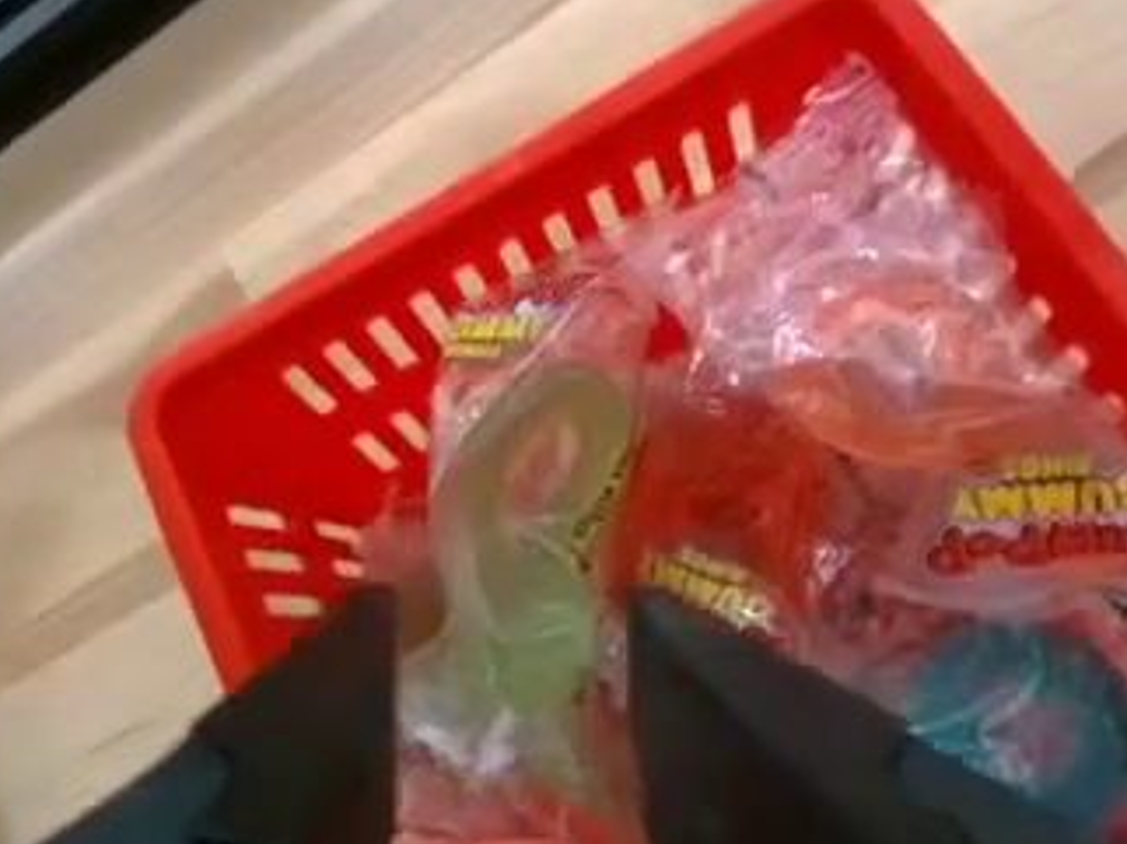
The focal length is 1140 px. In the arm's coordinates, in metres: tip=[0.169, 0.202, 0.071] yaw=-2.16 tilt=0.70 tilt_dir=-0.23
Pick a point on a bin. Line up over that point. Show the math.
Bin: pixel (229, 446)
Spot straight below the gripper: (558, 660)
Error right in the picture ≈ -0.047 m
Error up in the picture ≈ 0.032 m
Picture right, in the arm's axes = (cos(yaw), sin(yaw)) = (cos(-2.16), sin(-2.16)) = (-0.556, -0.831)
Picture up, in the arm's axes = (-sin(yaw), cos(yaw)) = (0.831, -0.556)
Move = error right × picture right + error up × picture up = -0.047 × (-0.556, -0.831) + 0.032 × (0.831, -0.556) = (0.053, 0.021) m
New position = tip + move = (0.169, 0.202) + (0.053, 0.021) = (0.222, 0.223) m
Length of the move = √(0.053² + 0.021²) = 0.057 m
Lined up to begin with (within 0.02 m)? 0.057 ≥ 0.02, so no
